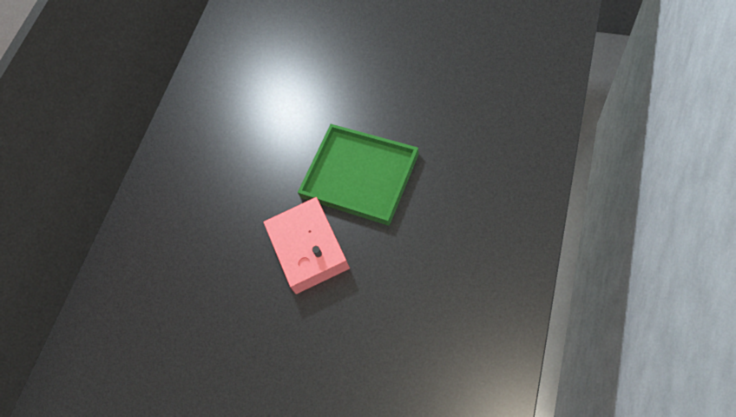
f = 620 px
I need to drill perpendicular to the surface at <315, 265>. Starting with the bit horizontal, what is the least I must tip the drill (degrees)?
~90°
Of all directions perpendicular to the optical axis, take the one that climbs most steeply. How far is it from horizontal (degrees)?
~26°
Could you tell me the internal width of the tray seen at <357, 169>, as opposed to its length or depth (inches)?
~5.1 inches
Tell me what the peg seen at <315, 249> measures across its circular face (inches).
~0.5 inches
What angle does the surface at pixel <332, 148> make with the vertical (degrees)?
~90°
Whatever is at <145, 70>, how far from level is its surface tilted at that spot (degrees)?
~90°
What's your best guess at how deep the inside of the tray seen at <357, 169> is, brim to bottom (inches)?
~0.6 inches
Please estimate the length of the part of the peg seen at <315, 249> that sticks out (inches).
~0.8 inches
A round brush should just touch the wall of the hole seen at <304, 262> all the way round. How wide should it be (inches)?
~0.7 inches
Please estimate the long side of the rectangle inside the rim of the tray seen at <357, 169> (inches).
~5.9 inches
